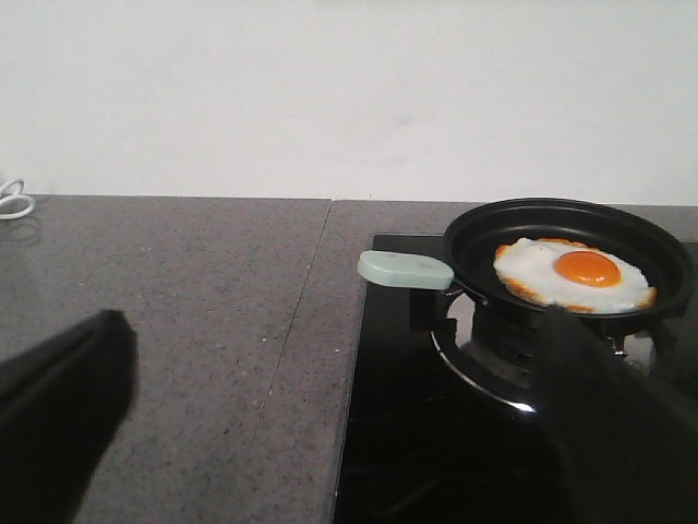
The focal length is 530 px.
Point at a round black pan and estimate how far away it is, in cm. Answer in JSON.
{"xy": [481, 229], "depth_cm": 44.9}
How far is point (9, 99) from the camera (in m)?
0.68
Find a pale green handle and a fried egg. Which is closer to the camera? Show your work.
Pale green handle: at (384, 268), depth ≈ 31.5 cm
Fried egg: at (573, 275), depth ≈ 37.8 cm
Compare the depths: 31.5 < 37.8
Closer: pale green handle
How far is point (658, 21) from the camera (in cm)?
55.6
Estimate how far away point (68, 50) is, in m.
0.64
